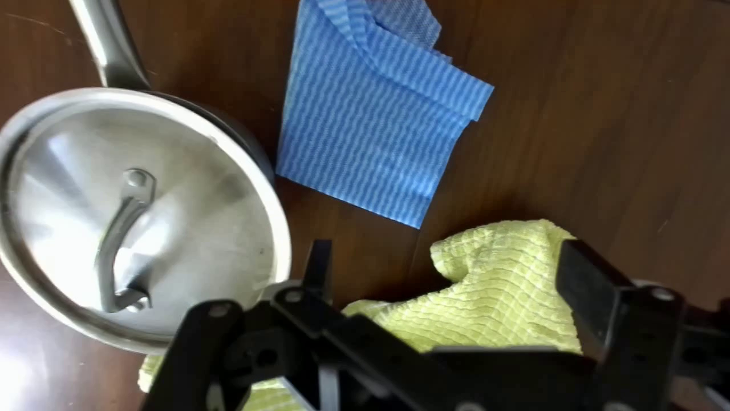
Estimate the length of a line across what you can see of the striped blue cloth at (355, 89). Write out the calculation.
Real span: about 15.1 cm
Edge pixels: (290, 64), (462, 131)
Apparent span = sqrt((462 - 290)^2 + (131 - 64)^2) = 185 px
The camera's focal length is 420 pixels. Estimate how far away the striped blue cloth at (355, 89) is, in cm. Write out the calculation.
Depth = focal length * real span / apparent span = 420 * 15.1 / 185 = 34.3 cm
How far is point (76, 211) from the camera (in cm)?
28.0
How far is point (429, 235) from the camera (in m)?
0.382
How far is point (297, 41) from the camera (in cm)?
32.5
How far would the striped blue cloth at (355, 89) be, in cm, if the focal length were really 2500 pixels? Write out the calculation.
Depth = focal length * real span / apparent span = 2500 * 15.1 / 185 = 204.1 cm
